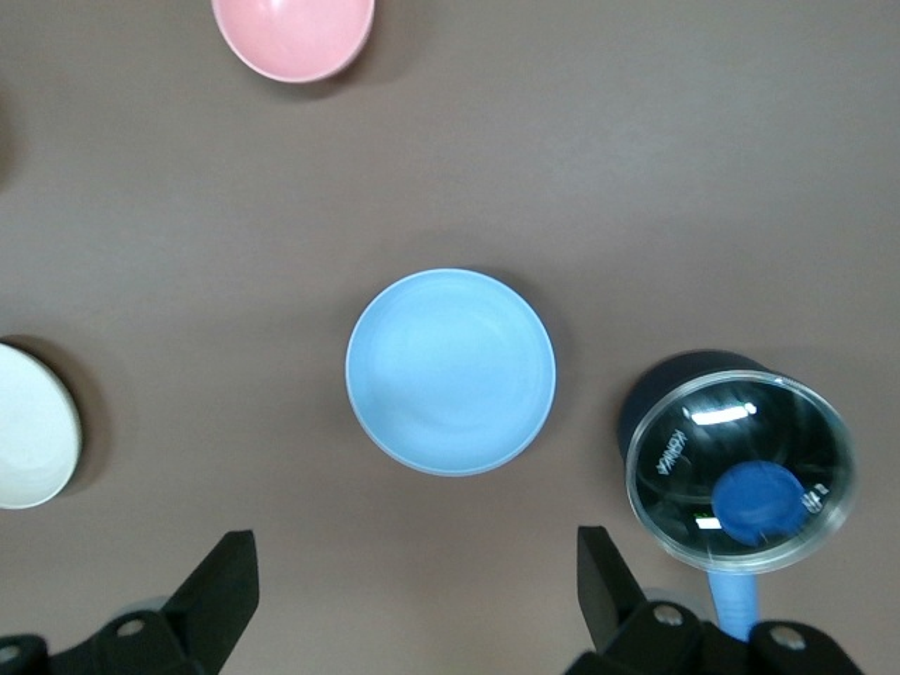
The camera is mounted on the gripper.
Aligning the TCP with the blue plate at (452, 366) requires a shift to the right.
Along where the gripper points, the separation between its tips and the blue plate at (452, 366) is 0.373 metres.
